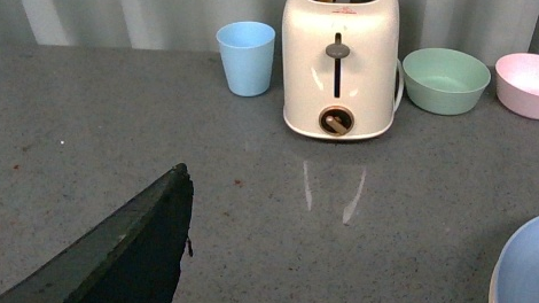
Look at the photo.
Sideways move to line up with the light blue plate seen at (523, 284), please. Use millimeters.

right: 149mm

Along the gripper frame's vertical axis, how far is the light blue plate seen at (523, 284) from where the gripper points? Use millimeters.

down: 270mm

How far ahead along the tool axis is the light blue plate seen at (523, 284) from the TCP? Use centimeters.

17.2cm

